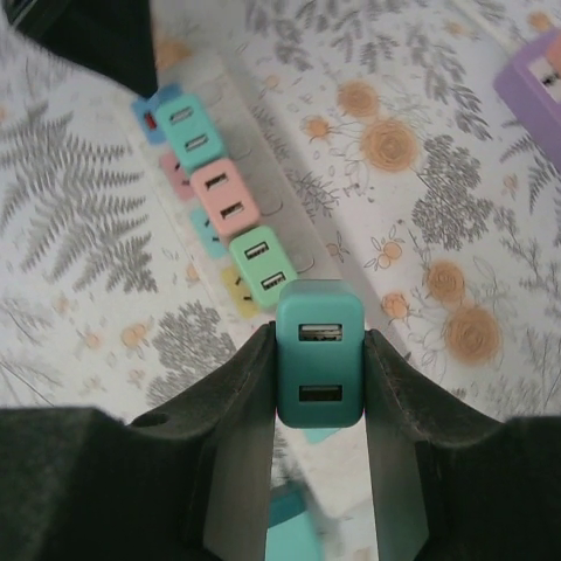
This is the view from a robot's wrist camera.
Across the image, toward the pink charger at (x=224, y=196), which way does the teal plug at (x=319, y=351) need to go? Left or right?
left
The teal charger at (x=191, y=131) doesn't move, so does the teal plug at (x=319, y=351) have to travel farther from the camera or closer to the camera to get to it?
farther
Which horizontal direction should the teal charger at (x=191, y=131) be moved so that it is in the centre of the image, not off to one side?
right
Does the teal charger at (x=191, y=131) need to move down or up in the image so that it reaches the teal plug at (x=319, y=351)?
down
From this view, does the pink charger at (x=224, y=196) appear wider than 5 cm?
no
Thinking about the teal plug at (x=319, y=351), would the green charger at (x=257, y=263) need to go farther away from the camera or closer to the camera to end up in the same spot?
closer
In the image, should the teal plug at (x=319, y=351) move up or down to reach the green charger at (x=257, y=263)?
up
